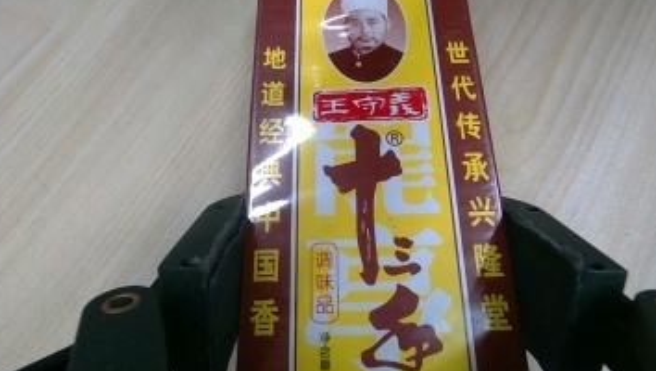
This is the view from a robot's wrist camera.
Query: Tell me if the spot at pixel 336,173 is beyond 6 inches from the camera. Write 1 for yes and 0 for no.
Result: 0
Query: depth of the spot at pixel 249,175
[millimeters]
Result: Around 85 millimeters.
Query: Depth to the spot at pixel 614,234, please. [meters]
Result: Looks like 0.109 meters.
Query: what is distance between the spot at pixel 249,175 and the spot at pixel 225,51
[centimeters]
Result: Close to 7.3 centimeters.
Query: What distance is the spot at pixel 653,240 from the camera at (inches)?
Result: That's 4.2 inches.
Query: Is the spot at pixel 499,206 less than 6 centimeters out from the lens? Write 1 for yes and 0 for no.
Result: 0
